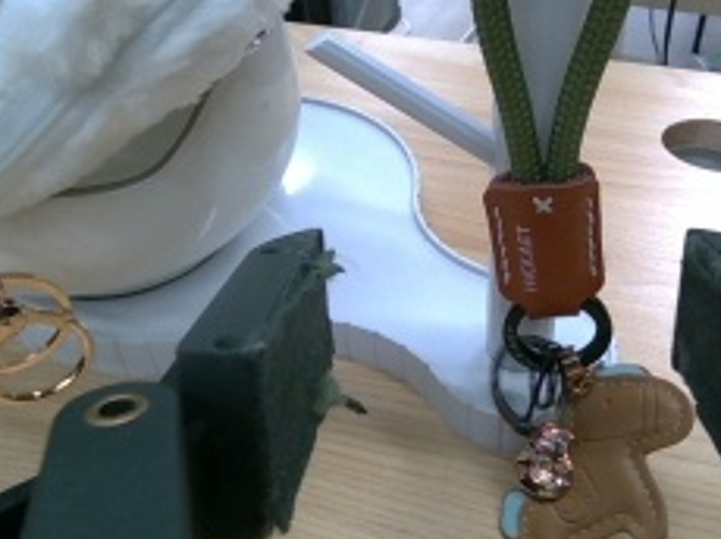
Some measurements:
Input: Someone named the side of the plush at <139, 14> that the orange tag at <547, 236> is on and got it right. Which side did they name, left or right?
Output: right
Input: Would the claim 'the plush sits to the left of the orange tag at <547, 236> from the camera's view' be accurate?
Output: yes
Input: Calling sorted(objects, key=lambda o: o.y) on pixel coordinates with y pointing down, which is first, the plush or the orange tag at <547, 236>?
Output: the plush
